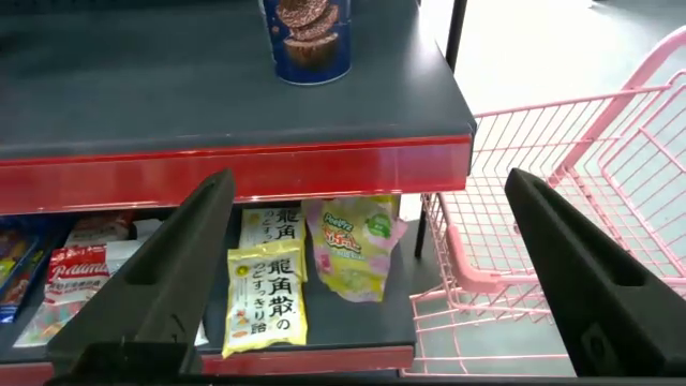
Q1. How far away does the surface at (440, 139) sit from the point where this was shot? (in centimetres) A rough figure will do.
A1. 24

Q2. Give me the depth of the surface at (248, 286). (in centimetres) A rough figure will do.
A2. 58

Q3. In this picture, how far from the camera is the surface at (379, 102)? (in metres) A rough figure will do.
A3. 0.26

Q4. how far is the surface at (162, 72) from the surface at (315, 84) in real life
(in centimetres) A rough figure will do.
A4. 15

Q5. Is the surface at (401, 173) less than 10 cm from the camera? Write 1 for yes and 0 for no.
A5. 0

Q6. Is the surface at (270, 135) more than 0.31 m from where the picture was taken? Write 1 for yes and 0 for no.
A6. 0

